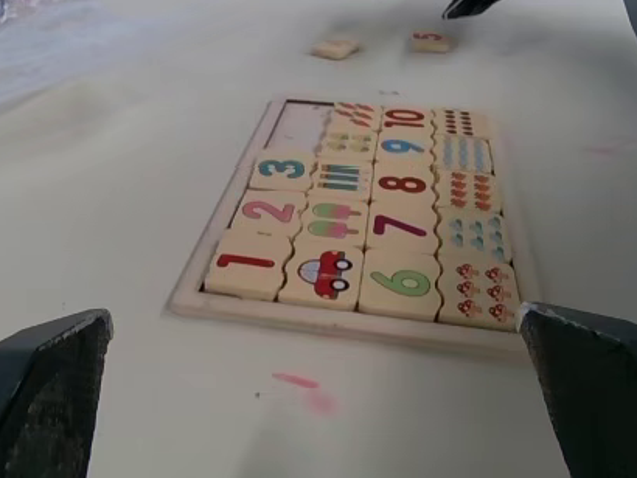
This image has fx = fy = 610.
**Depth comparison between the spot at (66, 211) and the spot at (317, 140): which is farther?**
the spot at (317, 140)

**What's the camera's distance to the spot at (167, 467)? Roughly is fine.**
6 in

**Can you tell if the spot at (608, 298) is more than 5.3 in away from the camera? Return a boolean.**
true

**What is the distance between the spot at (268, 477) and the spot at (66, 211), measured point to point? Roughly is fine.**
6 in

**Estimate the distance between the camera and the spot at (140, 123). Roughly is fine.**
13 in

**For the log: distance between the spot at (140, 123) and the spot at (608, 298)? Roughly is fine.**
10 in

**How far is the spot at (268, 45) from where the picture was taken? Roughly is fine.**
18 in

